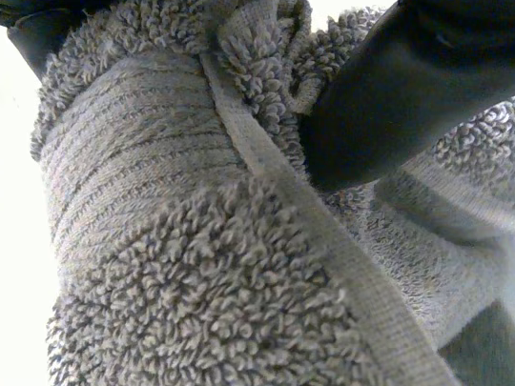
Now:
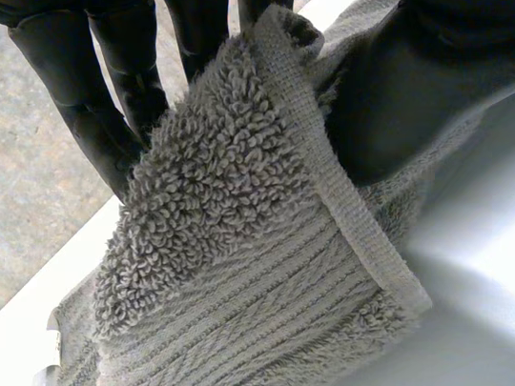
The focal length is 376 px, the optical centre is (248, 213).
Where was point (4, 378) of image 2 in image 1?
out of view
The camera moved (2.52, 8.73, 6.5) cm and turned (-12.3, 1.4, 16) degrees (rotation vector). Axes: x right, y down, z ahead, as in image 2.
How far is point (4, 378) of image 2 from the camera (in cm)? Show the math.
In image 1: out of view, so can't triangulate
Depth by eye ≈ 42.5 cm
